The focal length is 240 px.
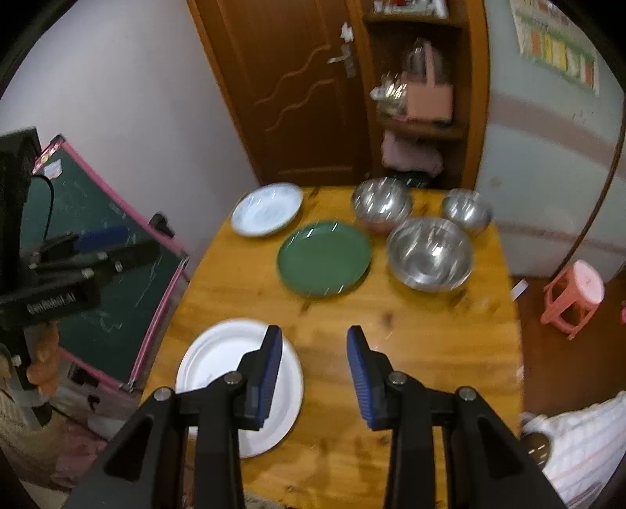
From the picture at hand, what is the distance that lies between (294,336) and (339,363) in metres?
0.086

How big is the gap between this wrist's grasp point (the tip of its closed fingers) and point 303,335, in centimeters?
24.8

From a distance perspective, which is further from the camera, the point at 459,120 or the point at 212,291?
the point at 459,120

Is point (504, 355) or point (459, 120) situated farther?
point (459, 120)

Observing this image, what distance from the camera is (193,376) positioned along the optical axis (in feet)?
1.142

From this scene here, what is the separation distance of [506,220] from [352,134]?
38.36 inches

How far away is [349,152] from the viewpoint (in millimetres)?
1365

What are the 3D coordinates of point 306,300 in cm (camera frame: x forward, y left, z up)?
(40.5, 1.1, -5.2)

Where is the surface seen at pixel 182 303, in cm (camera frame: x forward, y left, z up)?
(46.4, 28.7, -7.3)

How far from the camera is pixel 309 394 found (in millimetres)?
310

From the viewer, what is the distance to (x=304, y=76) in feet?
3.278

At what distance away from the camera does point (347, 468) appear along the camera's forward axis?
0.766ft

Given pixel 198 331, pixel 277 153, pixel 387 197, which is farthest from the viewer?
pixel 277 153

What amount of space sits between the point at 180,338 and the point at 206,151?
3.711 feet

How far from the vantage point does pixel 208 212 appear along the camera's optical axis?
124.3 centimetres

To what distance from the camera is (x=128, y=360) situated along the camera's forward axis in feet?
1.713

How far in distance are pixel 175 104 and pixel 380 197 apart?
1132 millimetres

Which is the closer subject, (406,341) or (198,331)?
(406,341)

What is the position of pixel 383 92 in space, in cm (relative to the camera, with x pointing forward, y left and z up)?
(86.9, -33.1, 83.5)

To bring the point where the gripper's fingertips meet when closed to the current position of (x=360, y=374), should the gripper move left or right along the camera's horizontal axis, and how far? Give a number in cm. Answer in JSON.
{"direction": "right", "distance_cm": 1.7}

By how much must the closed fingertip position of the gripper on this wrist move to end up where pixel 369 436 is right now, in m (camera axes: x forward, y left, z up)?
(0.127, -0.073, -0.185)

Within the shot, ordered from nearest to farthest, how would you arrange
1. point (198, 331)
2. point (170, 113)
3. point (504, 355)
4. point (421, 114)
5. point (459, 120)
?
point (504, 355), point (198, 331), point (459, 120), point (421, 114), point (170, 113)

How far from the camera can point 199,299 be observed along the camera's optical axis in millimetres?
460

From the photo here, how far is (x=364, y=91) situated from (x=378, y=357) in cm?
137.1

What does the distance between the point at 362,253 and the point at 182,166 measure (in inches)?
41.68

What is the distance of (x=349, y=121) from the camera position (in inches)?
46.62

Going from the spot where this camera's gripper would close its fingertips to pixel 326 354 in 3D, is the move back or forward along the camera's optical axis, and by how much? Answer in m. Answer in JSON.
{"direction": "forward", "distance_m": 0.213}
